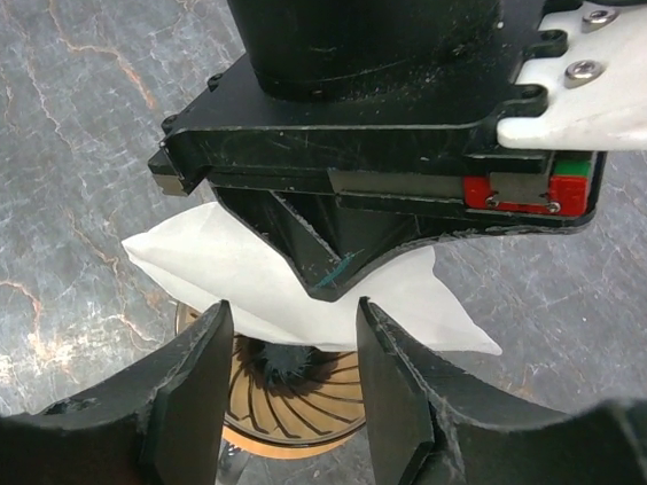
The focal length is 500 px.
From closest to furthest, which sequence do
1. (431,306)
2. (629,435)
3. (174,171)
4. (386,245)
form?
(629,435) < (174,171) < (386,245) < (431,306)

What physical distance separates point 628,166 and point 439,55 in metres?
0.496

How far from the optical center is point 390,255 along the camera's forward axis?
0.150m

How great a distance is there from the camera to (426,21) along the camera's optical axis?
9.1cm

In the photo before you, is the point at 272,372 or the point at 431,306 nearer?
the point at 431,306

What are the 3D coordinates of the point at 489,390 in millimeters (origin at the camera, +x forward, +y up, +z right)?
(84, -25, 28)

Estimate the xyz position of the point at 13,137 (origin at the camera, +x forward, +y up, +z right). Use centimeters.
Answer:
(42.2, 9.3, -27.3)

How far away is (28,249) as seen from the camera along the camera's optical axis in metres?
0.385

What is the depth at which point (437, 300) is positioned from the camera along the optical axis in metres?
0.178

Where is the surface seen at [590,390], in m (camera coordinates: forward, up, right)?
(0.407, -0.120, 0.216)

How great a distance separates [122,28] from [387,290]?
442 millimetres

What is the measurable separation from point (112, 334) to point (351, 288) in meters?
0.259

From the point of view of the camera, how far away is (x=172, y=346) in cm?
10.3

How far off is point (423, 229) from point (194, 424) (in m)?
0.074

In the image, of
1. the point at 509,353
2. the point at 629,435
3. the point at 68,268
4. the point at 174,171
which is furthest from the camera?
the point at 509,353

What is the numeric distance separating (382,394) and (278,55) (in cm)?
7.5

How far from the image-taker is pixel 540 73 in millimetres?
90

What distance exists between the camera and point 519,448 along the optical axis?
45 mm

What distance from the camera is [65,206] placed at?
1.324ft

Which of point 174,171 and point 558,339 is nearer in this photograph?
point 174,171

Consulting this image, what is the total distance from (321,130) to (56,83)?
44.9 cm

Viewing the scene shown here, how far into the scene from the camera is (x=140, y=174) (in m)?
0.425

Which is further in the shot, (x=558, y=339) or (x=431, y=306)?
(x=558, y=339)
